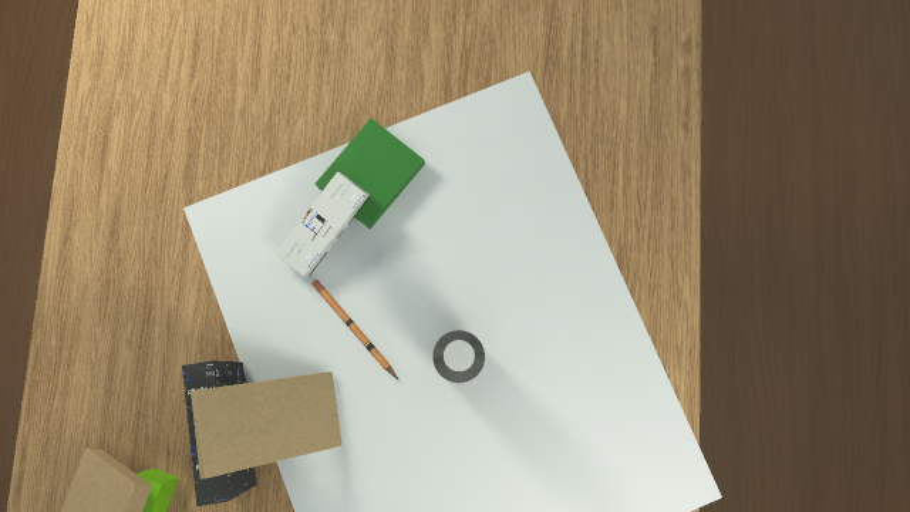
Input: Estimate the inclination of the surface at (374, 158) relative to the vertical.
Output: 90°
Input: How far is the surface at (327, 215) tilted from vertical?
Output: 78°
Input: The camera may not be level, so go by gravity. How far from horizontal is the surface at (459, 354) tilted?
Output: 0°
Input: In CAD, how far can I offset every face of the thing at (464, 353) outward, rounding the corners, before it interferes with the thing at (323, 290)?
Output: 44 millimetres
